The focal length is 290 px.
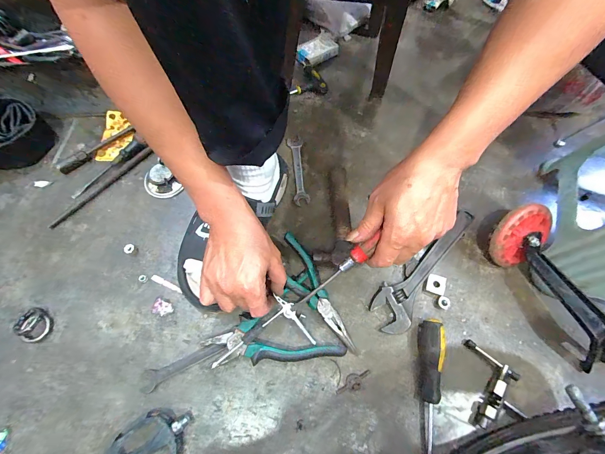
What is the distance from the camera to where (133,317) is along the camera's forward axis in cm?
41.2

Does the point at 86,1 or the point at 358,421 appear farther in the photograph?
the point at 358,421

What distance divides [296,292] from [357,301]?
0.318 ft

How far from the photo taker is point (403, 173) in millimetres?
300

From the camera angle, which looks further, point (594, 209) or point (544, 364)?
point (594, 209)

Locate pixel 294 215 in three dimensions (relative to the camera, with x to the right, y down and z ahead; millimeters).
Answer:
(-13, -20, 483)

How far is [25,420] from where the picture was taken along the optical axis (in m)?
0.353

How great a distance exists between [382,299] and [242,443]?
0.258 metres

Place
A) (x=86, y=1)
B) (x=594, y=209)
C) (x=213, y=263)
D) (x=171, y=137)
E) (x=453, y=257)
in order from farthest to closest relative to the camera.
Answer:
(x=594, y=209), (x=453, y=257), (x=213, y=263), (x=171, y=137), (x=86, y=1)

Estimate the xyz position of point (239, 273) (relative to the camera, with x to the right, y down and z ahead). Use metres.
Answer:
(-0.072, 0.053, 0.327)

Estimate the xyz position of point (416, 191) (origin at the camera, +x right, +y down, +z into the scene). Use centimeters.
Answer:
(11.5, -3.6, 29.0)

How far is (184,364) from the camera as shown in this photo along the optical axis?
0.389m

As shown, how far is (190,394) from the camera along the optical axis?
0.376 meters

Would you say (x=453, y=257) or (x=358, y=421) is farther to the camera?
(x=453, y=257)

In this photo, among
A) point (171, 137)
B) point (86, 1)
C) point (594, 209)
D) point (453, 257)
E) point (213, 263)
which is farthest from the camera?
point (594, 209)

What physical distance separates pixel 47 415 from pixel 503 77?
0.622 m

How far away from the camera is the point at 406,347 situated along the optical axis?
406mm

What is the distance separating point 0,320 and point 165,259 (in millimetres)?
222

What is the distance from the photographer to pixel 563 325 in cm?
42.6

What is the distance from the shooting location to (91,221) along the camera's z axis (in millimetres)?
467

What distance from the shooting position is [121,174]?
50.4cm

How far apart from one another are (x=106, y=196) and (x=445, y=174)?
0.516m

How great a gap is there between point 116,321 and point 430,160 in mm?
458
